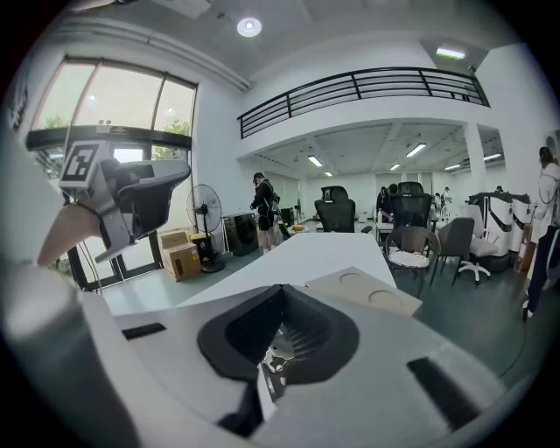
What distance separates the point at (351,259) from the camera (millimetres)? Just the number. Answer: 529
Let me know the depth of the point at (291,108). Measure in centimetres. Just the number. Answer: 247.7
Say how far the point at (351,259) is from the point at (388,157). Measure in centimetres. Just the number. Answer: 526.3
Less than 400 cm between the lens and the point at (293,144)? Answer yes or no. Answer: yes
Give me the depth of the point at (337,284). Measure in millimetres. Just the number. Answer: 314
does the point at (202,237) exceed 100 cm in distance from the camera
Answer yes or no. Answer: yes
